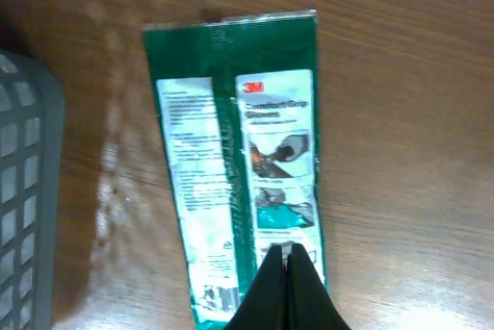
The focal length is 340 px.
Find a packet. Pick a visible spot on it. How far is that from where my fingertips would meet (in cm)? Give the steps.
Where the fingertips would meet: pixel (286, 262), depth ~ 9.5 cm
Packet: pixel (234, 78), depth ~ 27.3 cm
Ahead = object depth - fingertip depth = 27.3 - 9.5 = 17.8 cm
Right of the fingertips ~ -4.4 cm
Down from the fingertips ~ -8.6 cm
Straight-line distance = sqrt(ahead**2 + right**2 + down**2) = sqrt(17.8**2 + (-4.4)**2 + (-8.6)**2) = 20.3 cm
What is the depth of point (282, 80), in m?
0.27
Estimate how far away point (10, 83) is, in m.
0.24
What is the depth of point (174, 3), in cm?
27.2
